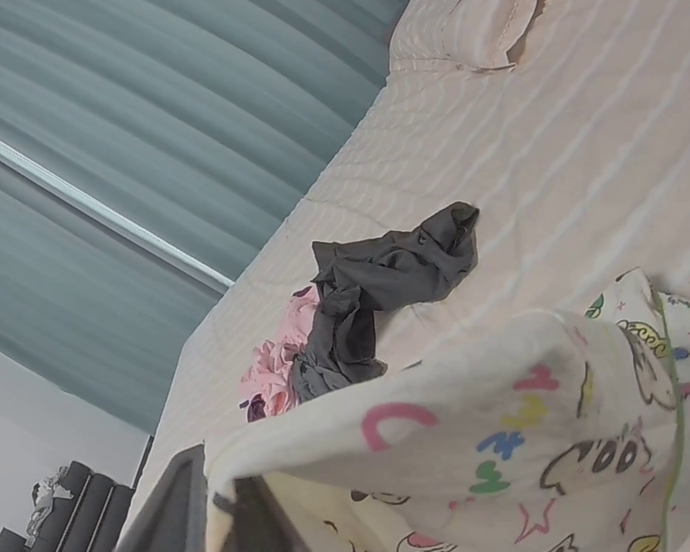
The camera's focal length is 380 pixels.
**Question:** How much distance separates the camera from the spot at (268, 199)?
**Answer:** 179 centimetres

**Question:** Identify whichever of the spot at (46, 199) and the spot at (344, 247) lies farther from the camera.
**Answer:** the spot at (46, 199)

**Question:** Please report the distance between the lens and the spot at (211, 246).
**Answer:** 187 centimetres

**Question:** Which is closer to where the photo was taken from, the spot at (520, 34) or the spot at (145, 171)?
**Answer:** the spot at (520, 34)

